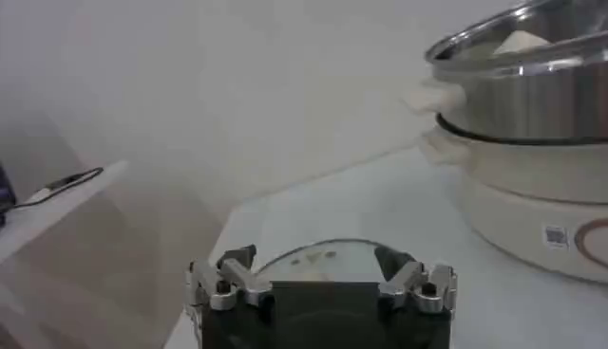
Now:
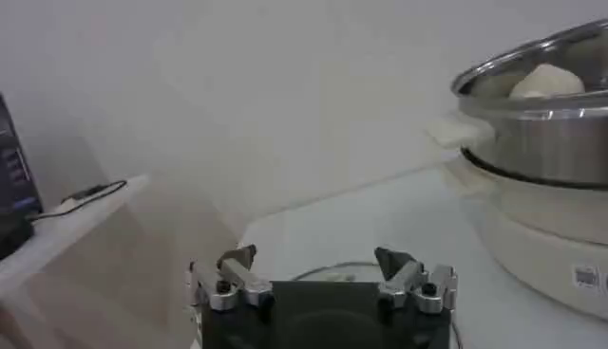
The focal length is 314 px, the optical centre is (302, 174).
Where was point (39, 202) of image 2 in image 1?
[12, 193]
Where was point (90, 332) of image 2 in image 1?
[77, 326]
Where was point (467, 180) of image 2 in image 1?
[443, 148]
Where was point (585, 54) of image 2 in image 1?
[558, 21]
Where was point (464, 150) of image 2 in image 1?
[438, 117]
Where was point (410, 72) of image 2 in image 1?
[390, 49]
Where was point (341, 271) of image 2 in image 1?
[323, 249]
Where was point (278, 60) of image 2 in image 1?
[256, 39]
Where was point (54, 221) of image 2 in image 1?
[27, 211]
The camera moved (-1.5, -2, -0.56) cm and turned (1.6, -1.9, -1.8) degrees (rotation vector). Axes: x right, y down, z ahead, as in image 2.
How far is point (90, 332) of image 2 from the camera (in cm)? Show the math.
Match in image 1: (77, 326)
Lens distortion: small
With the camera's turn undone = (77, 326) rotated by (-1.6, 1.9, 1.8) degrees = (85, 326)
Parallax in y = 326 - 332 = -6 px, too small to triangulate
Depth ≈ 101.1 cm
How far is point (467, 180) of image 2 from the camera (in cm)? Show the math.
Match in image 1: (443, 148)
Lens distortion: small
With the camera's turn undone = (443, 148) rotated by (-1.6, 1.9, 1.8) degrees = (456, 161)
Parallax in y = 161 - 180 = -19 px
Pixels from centre = 161 - 174 = -13 px
Depth = (focal length * move down - pixels from centre * move ahead) / parallax = (314 * (-2) - (-13) * (-0.56)) / (-19) = (-628 - 7.28) / (-19) = -635.28 / (-19) = 33.4 cm
